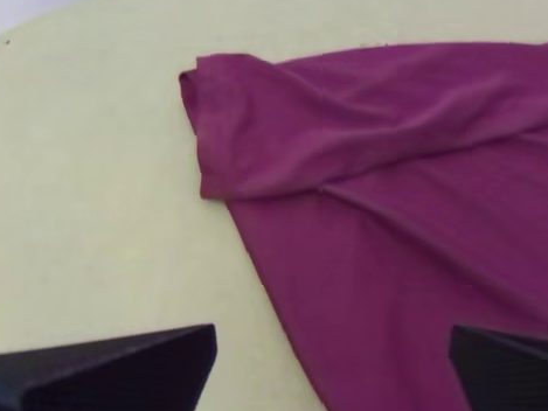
What's the camera depth reading for the surface at [362, 269], in mm? Leave out the unit.
Answer:
244
Quick check: how far is the surface at [362, 269] from the surface at [57, 223], in mm? Leave out the unit.
Answer:
223
Would the surface at [77, 292] be more than 100 millimeters from the camera in this shot? Return a boolean.
Answer:
true
The surface at [57, 223]: more than 390 millimeters from the lens or not? Return a boolean.
Answer:
false
Depth reading at the surface at [16, 346], in mm? Leave out the unit.
Answer:
237
Is it the case that the surface at [171, 49] is closer to the camera than the surface at [309, 332]? Return a boolean.
Answer:
false
